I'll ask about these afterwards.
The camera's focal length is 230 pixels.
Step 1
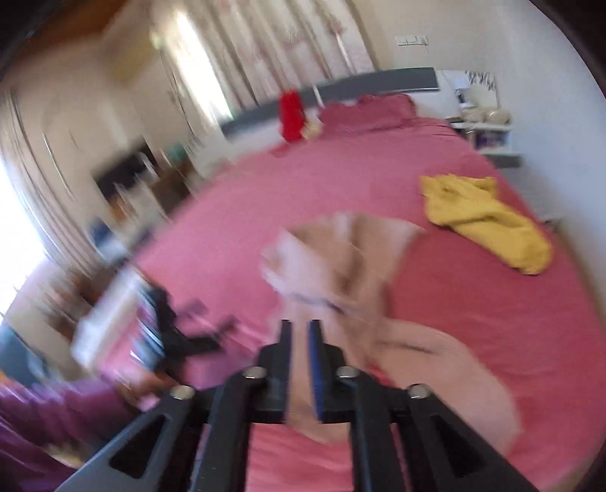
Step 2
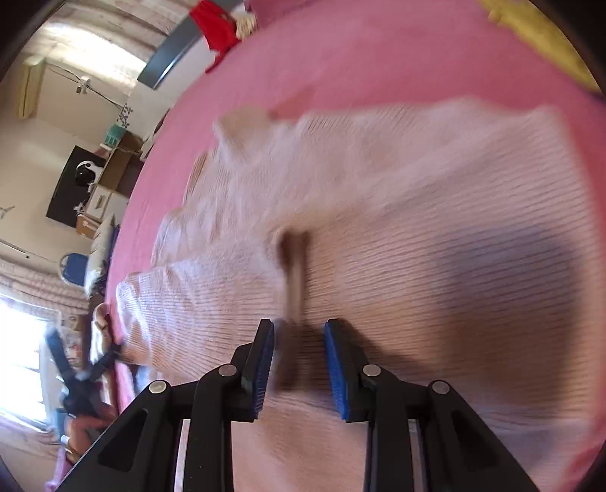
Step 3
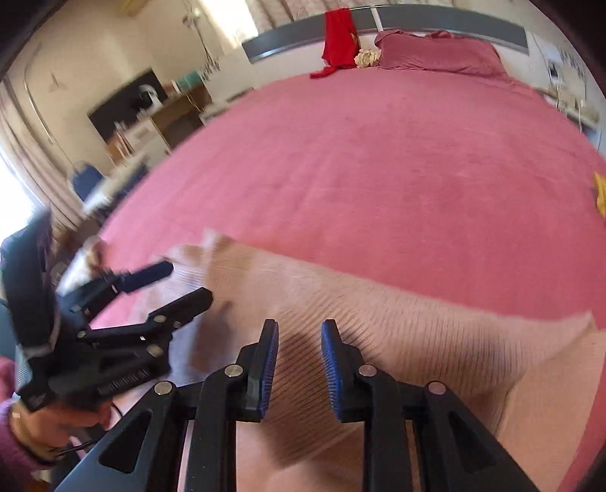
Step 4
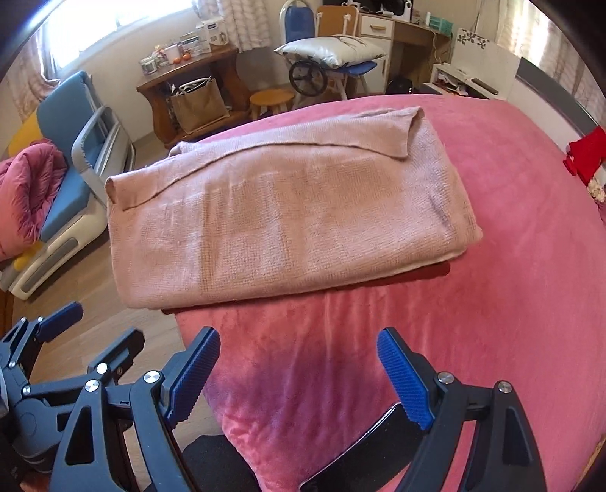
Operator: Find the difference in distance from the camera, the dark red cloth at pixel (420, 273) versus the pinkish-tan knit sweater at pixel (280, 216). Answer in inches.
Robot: 1.5
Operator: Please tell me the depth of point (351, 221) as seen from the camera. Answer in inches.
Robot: 9.5
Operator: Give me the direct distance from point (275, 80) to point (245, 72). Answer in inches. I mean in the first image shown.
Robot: 11.2
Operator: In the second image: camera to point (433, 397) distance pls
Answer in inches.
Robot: 2.4
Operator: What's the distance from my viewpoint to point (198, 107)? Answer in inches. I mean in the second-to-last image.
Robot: 60.0
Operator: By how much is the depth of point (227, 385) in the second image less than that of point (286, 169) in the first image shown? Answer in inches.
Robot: 47.1
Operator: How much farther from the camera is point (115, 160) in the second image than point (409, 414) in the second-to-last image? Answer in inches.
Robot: 52.3
